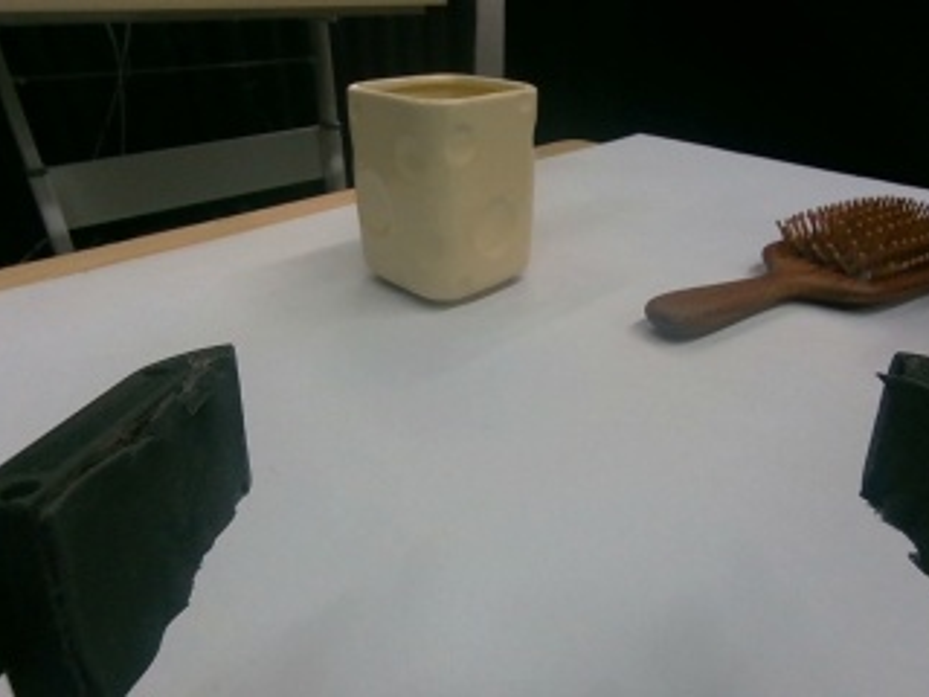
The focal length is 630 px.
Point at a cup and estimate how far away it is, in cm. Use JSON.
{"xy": [442, 126], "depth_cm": 29.9}
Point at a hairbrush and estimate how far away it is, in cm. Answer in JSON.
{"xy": [875, 251], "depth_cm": 36.3}
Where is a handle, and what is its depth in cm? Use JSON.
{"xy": [689, 312], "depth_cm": 32.1}
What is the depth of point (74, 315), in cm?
33.9
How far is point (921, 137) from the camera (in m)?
0.86
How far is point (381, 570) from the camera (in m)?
0.20
